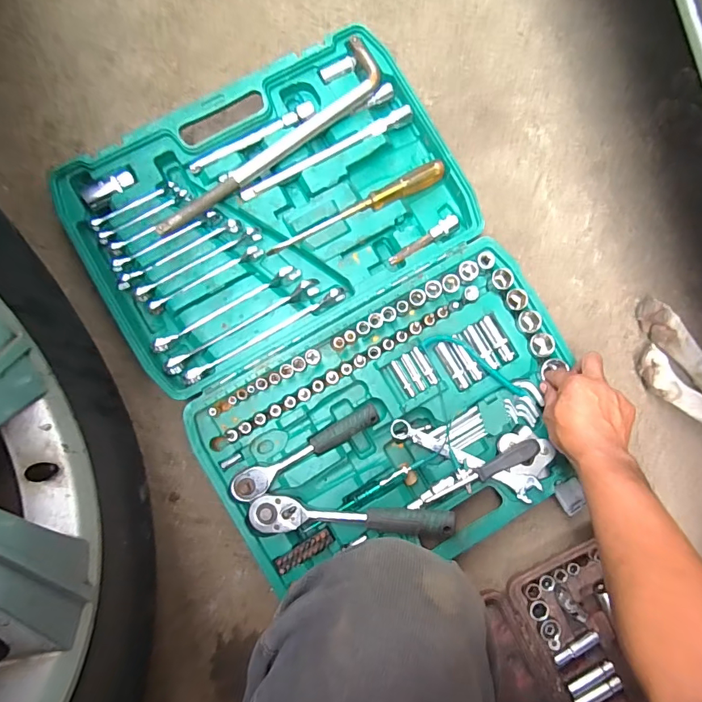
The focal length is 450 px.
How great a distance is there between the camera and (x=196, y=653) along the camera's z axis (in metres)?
0.535

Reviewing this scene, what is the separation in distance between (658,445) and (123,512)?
0.672 metres

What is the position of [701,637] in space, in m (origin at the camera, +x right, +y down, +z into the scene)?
(0.238, 0.195, 0.261)

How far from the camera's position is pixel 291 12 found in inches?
27.43

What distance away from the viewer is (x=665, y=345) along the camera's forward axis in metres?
0.569

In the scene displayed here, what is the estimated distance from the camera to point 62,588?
395 mm

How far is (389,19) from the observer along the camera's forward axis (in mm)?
690

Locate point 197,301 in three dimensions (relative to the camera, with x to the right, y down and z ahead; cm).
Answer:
(-18.6, -5.5, 59.2)

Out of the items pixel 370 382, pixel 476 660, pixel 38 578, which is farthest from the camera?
pixel 370 382

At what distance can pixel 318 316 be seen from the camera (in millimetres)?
577

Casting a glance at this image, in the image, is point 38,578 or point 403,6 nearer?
point 38,578

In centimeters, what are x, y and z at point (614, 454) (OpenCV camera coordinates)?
(26.1, 10.3, 40.8)

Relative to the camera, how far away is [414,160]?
645mm

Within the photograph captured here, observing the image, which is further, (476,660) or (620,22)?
(620,22)

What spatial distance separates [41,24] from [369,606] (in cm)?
84.8

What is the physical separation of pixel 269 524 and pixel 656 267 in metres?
0.625

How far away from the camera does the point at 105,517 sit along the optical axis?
0.473 metres

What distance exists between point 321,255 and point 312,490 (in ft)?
0.967

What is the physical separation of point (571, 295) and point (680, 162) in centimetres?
25.4

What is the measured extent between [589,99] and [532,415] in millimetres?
472

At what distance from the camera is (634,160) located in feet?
2.107

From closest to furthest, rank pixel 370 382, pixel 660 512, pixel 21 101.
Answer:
pixel 660 512 → pixel 370 382 → pixel 21 101

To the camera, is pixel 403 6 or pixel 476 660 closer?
pixel 476 660
